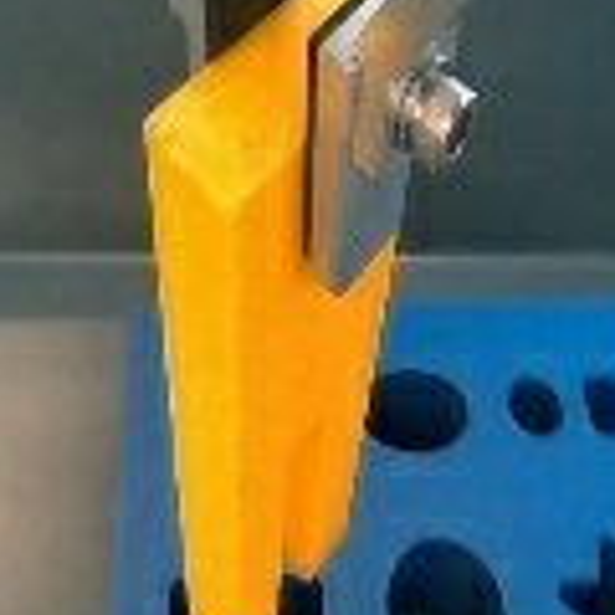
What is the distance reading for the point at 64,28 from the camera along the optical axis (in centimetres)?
37.4

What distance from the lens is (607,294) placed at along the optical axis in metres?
0.438

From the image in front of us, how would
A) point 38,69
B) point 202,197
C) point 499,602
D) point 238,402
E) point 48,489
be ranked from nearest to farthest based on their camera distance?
1. point 202,197
2. point 238,402
3. point 499,602
4. point 48,489
5. point 38,69

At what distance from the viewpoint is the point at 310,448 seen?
0.203m

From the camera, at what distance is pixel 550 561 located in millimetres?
303

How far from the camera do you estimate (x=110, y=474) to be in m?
0.364

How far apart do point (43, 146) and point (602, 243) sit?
0.300 m

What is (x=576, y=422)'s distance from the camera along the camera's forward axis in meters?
0.335

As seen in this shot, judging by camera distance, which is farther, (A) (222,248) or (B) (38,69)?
(B) (38,69)

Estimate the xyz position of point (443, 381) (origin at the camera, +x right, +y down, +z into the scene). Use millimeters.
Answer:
(57, 24, 342)

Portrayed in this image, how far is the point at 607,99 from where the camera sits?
16.24 inches

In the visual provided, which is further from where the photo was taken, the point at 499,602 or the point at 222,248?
the point at 499,602

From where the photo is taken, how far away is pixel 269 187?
133 mm

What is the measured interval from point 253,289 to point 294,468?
0.075m

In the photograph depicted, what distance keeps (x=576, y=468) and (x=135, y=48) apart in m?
0.243

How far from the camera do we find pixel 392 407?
354mm

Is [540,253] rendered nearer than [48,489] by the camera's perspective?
No

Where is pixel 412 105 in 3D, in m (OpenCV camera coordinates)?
(0.015, -0.022, 0.117)

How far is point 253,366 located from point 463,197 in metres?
0.295

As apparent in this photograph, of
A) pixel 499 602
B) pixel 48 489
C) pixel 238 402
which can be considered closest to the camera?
pixel 238 402

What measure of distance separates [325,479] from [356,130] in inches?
4.16

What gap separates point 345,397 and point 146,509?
0.131 meters

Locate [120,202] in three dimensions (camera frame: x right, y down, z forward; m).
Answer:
(-0.099, -0.041, 0.417)
